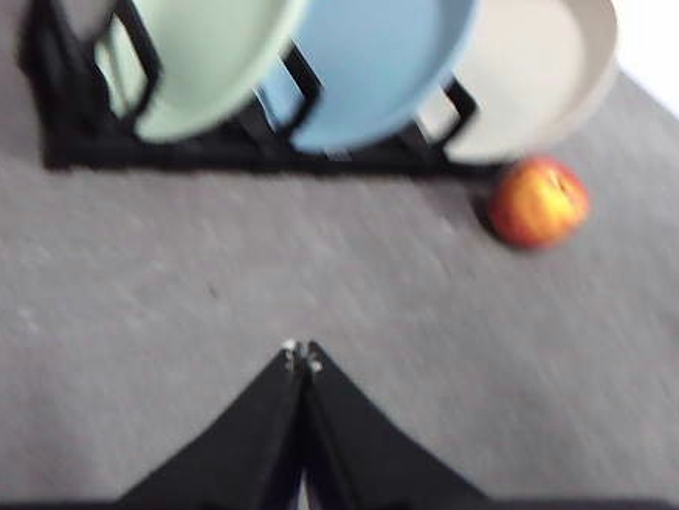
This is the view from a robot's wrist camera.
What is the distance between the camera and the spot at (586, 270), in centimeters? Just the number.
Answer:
61.2
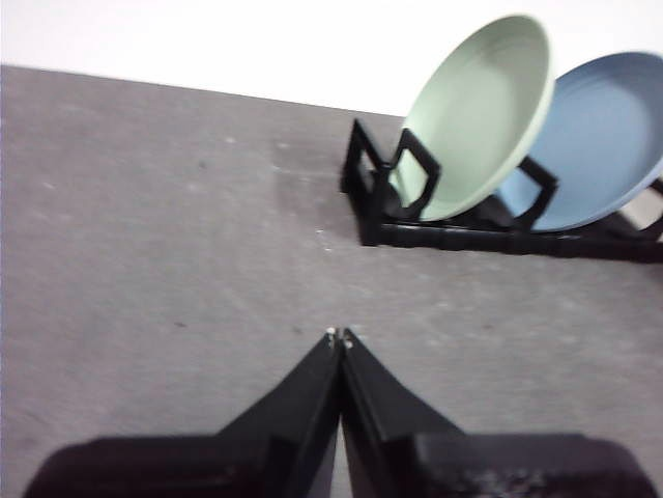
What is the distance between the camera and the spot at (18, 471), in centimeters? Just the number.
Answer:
20.3
